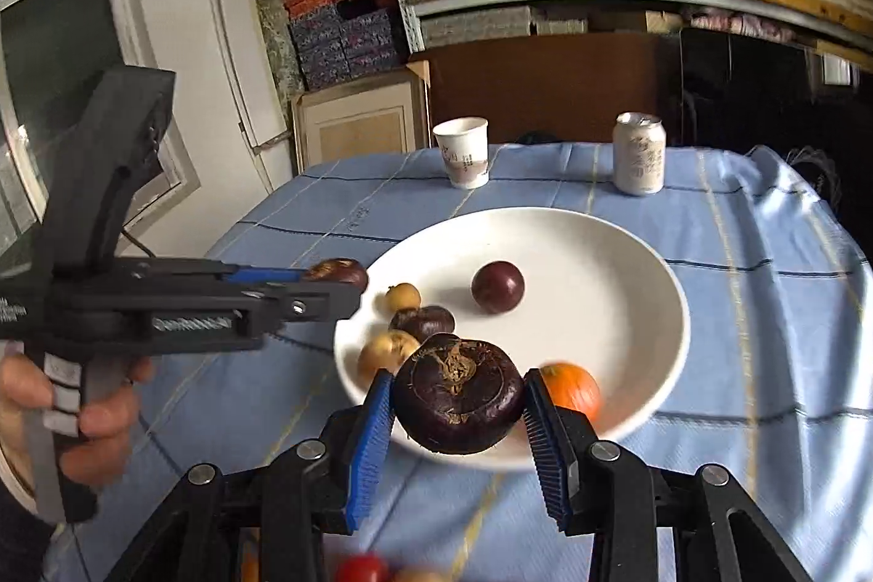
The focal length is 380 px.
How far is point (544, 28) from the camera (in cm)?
105.0
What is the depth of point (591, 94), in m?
1.071
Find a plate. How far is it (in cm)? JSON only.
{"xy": [603, 303], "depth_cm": 29.0}
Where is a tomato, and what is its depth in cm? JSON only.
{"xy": [363, 576], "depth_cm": 14.5}
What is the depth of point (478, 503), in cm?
19.1
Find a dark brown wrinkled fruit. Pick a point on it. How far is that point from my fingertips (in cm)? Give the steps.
Where the fingertips would meet: pixel (463, 388), depth ≈ 12.9 cm
Dark brown wrinkled fruit: pixel (459, 395), depth ≈ 11.2 cm
Ahead = object depth - fingertip depth = 11.2 - 12.9 = -1.7 cm
Right of the fingertips ≈ -0.1 cm
Down from the fingertips ≈ -0.2 cm
Straight-line distance = √(ahead² + right² + down²) = √((-1.7)² + (-0.1)² + (-0.2)²) = 1.7 cm
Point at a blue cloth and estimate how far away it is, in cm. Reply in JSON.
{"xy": [764, 242], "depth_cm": 29.1}
